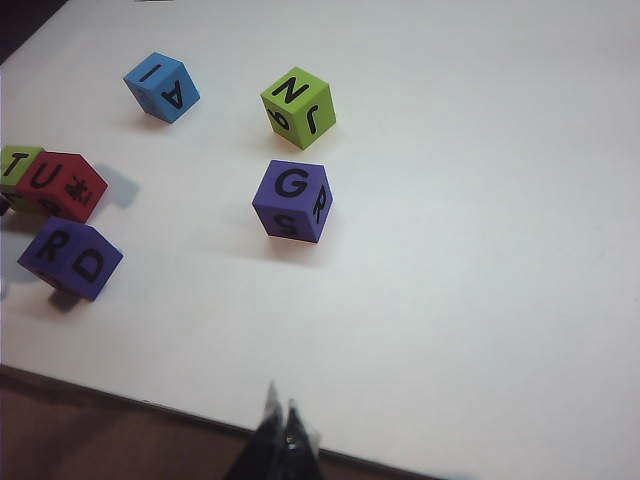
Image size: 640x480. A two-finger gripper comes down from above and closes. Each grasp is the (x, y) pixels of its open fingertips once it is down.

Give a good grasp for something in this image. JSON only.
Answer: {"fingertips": [[252, 228], [335, 180]]}

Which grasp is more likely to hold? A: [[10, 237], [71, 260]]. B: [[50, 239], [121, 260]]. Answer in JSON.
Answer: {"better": "B", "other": "finger_hits_object"}

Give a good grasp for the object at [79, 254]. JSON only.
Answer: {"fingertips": [[51, 300], [95, 226]]}

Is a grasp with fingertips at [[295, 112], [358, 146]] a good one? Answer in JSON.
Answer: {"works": false, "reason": "finger_hits_object"}

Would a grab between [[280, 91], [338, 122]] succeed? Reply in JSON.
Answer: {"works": true}

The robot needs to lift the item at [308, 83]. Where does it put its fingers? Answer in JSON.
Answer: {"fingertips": [[250, 120], [319, 140]]}

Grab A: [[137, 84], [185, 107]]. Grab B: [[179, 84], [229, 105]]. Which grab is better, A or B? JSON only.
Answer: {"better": "A", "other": "finger_hits_object"}

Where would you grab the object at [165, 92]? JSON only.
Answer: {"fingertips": [[139, 116], [198, 72]]}

